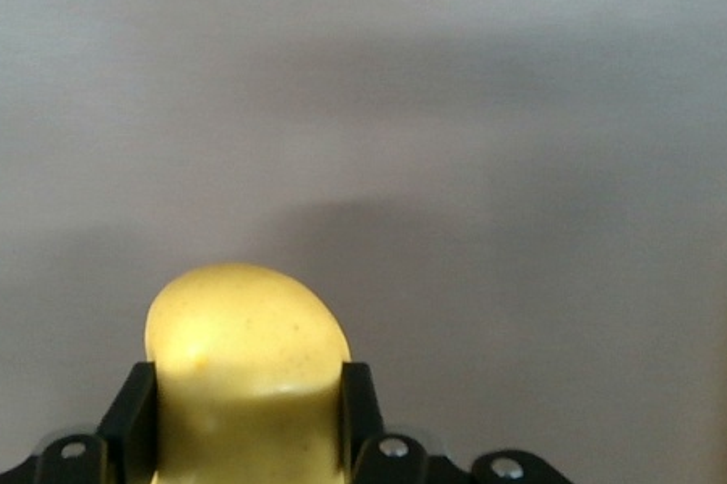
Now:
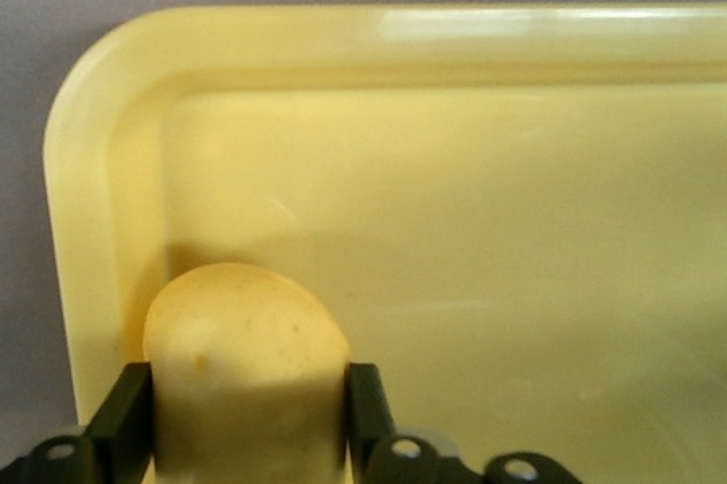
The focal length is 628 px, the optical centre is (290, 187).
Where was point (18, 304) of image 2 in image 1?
[713, 398]
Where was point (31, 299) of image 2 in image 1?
[722, 395]
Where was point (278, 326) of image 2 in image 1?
moved
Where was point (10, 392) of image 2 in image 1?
[693, 462]
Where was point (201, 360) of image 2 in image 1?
moved
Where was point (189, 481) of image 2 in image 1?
moved
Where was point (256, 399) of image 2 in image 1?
moved
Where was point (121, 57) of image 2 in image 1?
out of view
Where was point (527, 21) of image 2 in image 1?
out of view
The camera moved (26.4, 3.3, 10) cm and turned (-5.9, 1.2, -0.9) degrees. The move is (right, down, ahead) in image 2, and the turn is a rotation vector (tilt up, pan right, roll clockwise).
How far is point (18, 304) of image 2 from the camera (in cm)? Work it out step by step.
Match in image 1: (713, 398)
Lens distortion: small
Corrected for the turn = (713, 398) rotated by (5.9, -1.2, 0.9) degrees = (680, 332)
Shift in x = 680 - 18 = 662 px
Pixels from centre = 680 - 290 = 390 px
Depth = (focal length * move right - pixels from centre * move ahead) / shift = (628 * 26.4 - 390 * 10) / 662 = (16579.2 - 3900) / 662 = 12679.2 / 662 = 19.2 cm
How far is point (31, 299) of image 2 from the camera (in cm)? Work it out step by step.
Match in image 1: (722, 395)
Lens distortion: small
Corrected for the turn = (722, 395) rotated by (5.9, -1.2, 0.9) degrees = (688, 329)
Shift in x = 688 - 31 = 657 px
Pixels from centre = 688 - 290 = 398 px
Depth = (focal length * move right - pixels from centre * move ahead) / shift = (628 * 26.4 - 398 * 10) / 657 = (16579.2 - 3980) / 657 = 12599.2 / 657 = 19.2 cm
